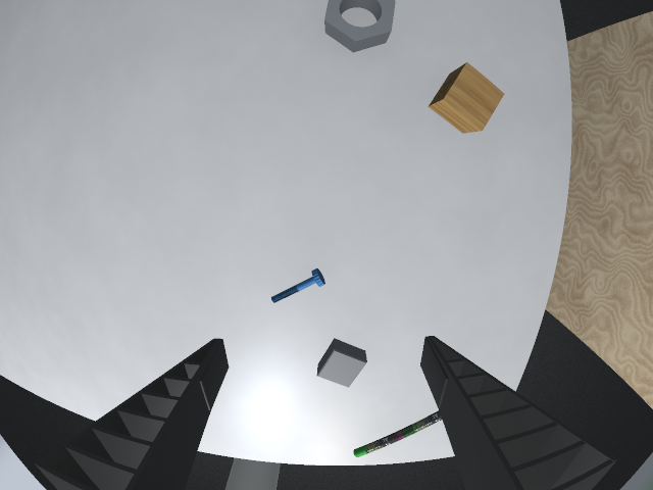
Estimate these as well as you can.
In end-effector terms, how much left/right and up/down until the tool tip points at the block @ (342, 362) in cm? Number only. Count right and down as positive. 1.3, 6.0
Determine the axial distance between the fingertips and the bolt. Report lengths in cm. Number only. 7.9
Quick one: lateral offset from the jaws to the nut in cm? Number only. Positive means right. 2.0
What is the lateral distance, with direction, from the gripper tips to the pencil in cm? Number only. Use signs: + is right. 6.8
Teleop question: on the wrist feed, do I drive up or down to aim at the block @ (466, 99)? up
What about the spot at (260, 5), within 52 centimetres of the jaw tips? yep
